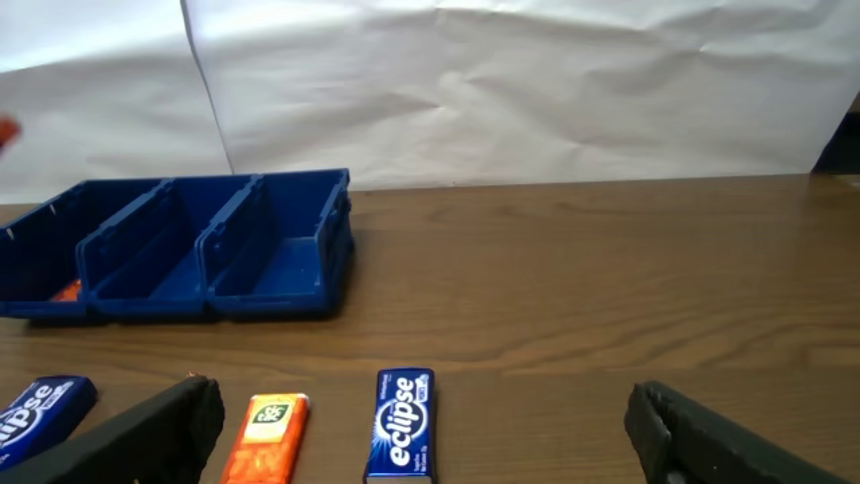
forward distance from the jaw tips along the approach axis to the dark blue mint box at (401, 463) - 3.3 inches.
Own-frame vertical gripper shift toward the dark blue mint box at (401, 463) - Down.
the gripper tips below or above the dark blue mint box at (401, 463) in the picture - Above.
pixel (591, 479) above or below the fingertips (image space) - Below.
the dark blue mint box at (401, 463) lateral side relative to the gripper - Left.
